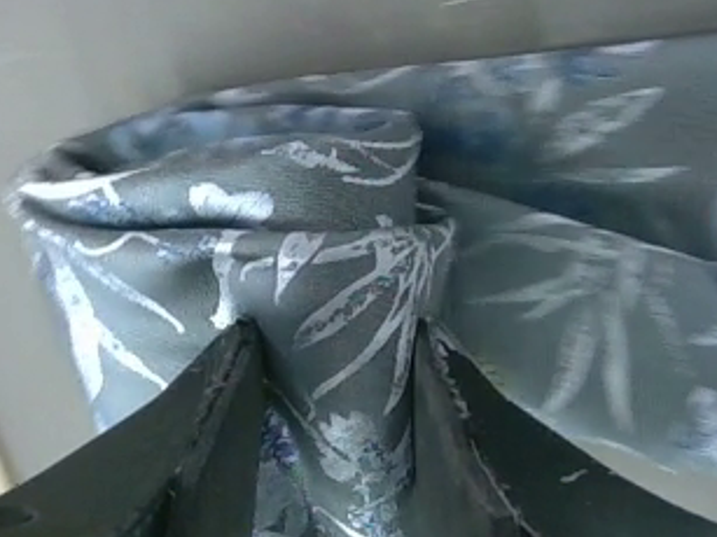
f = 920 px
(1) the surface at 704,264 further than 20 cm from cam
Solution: no
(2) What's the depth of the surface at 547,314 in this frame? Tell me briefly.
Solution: It's 14.7 cm away.
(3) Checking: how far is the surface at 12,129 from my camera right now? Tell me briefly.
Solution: I'd say 21.6 cm.
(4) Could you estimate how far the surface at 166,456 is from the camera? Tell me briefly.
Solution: Around 9.0 cm.
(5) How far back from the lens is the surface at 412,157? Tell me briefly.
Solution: Looks like 13.5 cm.
